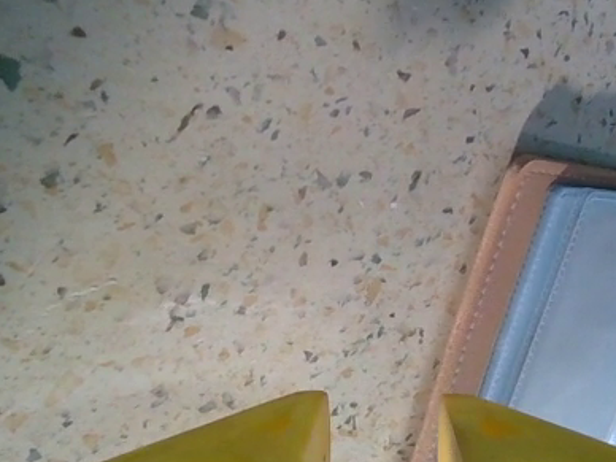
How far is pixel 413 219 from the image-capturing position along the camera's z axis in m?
0.127

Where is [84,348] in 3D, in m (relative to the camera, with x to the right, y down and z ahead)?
(-0.035, 0.019, 0.104)

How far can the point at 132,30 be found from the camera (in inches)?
3.46

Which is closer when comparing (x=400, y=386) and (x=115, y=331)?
(x=115, y=331)

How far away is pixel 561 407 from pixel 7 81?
15.1cm

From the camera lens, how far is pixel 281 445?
7.5cm

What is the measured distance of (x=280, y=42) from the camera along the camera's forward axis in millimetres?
98

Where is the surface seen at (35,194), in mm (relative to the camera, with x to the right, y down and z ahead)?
(-38, -5, 91)

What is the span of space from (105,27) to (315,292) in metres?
0.061

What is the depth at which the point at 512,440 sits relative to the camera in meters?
0.072

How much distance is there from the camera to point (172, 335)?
0.111m

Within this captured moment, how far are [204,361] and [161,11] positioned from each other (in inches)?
2.41

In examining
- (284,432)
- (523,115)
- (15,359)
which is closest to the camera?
(284,432)

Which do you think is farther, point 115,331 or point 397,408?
point 397,408

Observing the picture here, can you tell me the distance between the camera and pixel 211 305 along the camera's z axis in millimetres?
112

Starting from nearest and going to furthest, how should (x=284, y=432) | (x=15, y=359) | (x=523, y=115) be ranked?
(x=284, y=432), (x=15, y=359), (x=523, y=115)

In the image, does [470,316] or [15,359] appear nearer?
[15,359]

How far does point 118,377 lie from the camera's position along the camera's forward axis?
109 millimetres

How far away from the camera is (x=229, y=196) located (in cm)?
10.5

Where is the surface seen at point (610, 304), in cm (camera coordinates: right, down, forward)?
(8.0, 2.0, 15.7)

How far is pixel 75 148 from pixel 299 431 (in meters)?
0.050

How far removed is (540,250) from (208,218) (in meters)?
0.077
